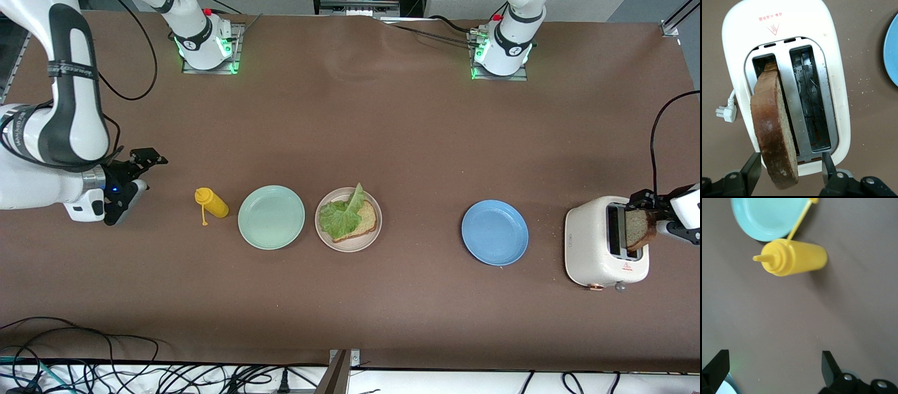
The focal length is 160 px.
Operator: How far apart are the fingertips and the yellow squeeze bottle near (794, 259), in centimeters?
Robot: About 11.2 cm.
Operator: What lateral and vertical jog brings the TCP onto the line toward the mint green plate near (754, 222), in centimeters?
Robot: Left by 6.3 cm, up by 20.6 cm.
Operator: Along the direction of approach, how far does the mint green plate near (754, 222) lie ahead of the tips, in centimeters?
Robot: About 22.5 cm.
